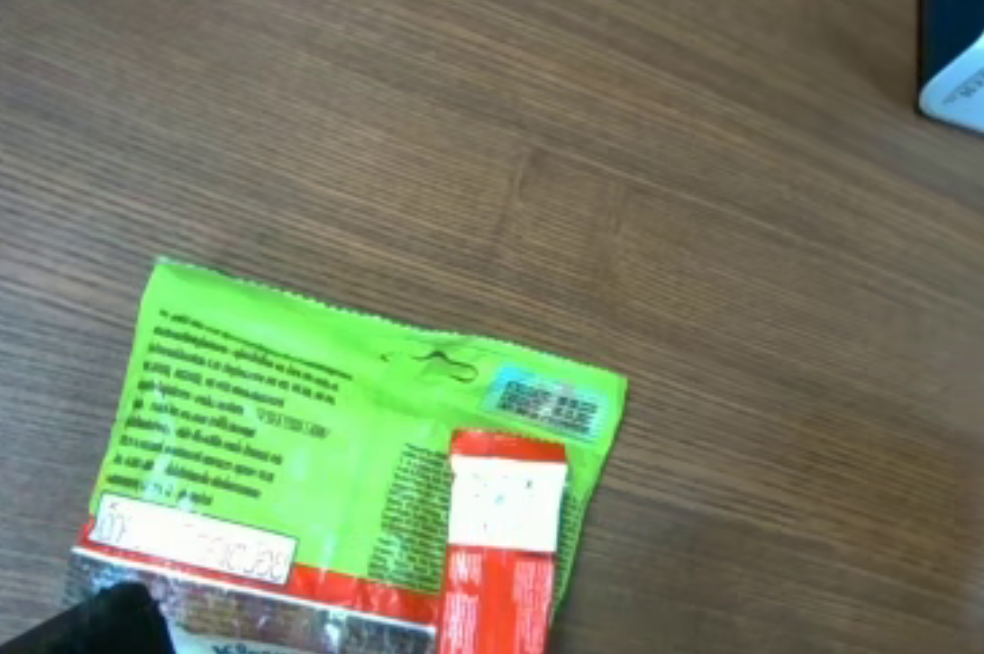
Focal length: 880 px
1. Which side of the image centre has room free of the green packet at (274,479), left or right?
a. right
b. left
a.
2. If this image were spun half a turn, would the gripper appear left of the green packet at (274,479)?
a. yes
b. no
a.
